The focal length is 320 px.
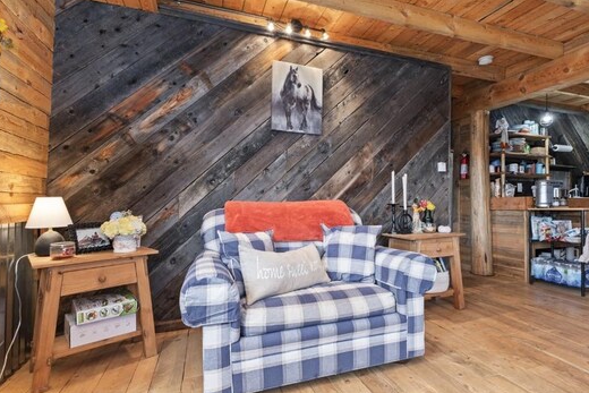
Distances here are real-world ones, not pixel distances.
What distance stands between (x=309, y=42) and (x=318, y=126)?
734mm

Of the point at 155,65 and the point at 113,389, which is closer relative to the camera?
the point at 113,389

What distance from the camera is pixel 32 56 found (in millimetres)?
2063

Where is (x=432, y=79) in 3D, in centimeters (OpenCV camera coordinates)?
(143, -120, 325)

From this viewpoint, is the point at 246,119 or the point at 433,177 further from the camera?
the point at 433,177

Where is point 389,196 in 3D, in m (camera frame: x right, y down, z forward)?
(0.91, 0.00, 3.02)

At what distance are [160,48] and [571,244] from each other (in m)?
4.53

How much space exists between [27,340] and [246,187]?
64.2 inches

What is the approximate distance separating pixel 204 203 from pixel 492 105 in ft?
11.5

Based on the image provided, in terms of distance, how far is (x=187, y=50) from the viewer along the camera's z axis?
254cm

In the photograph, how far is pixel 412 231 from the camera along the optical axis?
9.44ft

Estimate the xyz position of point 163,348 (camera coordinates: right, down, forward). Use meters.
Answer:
(-0.84, 0.99, 2.15)

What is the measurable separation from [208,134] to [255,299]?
4.65ft

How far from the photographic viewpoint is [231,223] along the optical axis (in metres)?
2.14

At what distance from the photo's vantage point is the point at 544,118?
4413mm

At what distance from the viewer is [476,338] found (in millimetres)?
2115

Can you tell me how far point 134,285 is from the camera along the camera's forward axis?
2349 millimetres

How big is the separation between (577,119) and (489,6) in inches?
165

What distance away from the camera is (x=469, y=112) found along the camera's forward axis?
13.3 ft

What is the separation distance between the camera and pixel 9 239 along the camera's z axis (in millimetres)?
1843

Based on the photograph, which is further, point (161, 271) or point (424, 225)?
point (424, 225)

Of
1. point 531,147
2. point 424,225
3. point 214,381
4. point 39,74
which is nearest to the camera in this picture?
point 214,381

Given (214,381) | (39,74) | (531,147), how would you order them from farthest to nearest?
(531,147) → (39,74) → (214,381)
